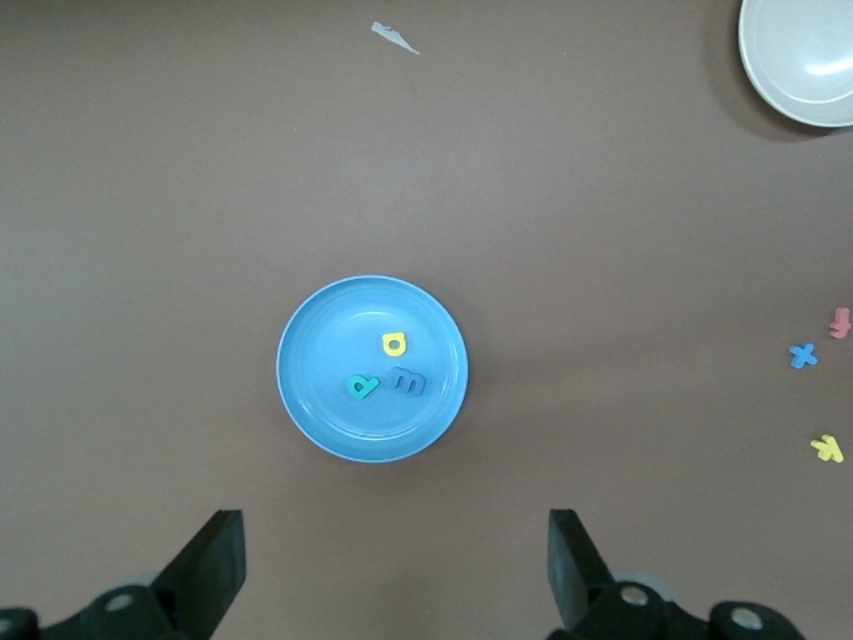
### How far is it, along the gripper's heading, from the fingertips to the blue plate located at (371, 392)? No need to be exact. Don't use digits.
Fifteen inches

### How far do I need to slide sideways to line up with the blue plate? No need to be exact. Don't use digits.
Left by two inches

